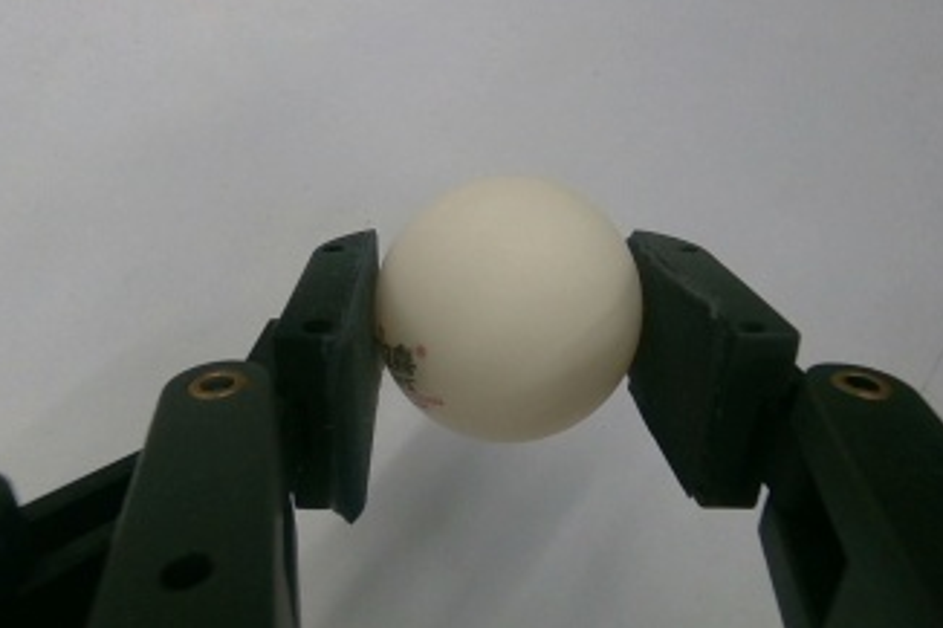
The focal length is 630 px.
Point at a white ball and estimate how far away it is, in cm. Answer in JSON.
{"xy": [487, 368], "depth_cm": 9.1}
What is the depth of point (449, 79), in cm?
20.2
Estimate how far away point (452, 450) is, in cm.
15.2
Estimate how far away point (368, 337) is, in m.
0.100
